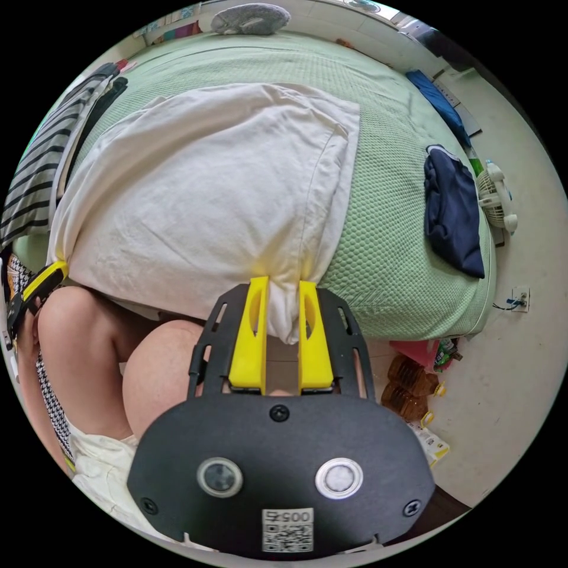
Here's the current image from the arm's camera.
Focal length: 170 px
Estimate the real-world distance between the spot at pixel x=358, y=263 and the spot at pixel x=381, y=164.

I'd say 14.9 cm.

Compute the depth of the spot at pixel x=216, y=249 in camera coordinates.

Roughly 13.5 cm from the viewpoint.

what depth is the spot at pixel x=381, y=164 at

That's 16.2 cm.

